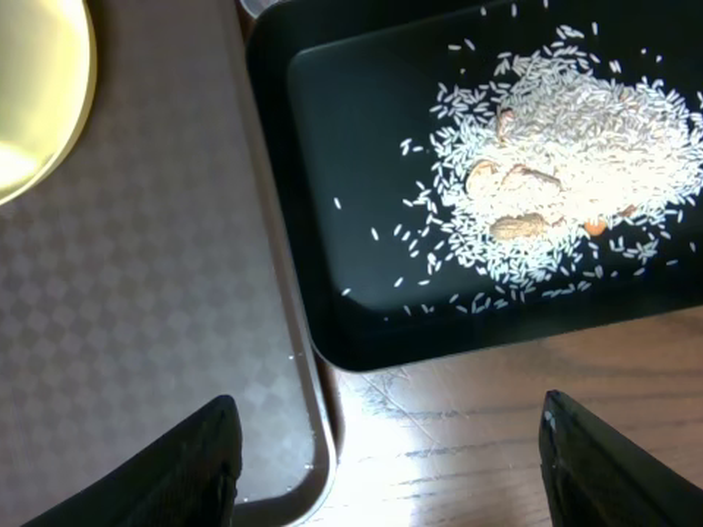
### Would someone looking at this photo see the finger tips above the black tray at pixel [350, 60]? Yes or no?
no

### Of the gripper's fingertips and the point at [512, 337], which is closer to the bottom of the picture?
the gripper's fingertips

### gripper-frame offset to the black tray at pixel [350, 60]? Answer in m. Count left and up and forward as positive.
[0.018, 0.063, 0.215]

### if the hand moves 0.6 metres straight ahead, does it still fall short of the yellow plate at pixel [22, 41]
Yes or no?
no

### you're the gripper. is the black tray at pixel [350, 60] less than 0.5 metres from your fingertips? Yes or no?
yes

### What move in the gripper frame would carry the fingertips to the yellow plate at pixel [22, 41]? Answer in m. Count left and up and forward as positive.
[0.208, 0.074, 0.226]

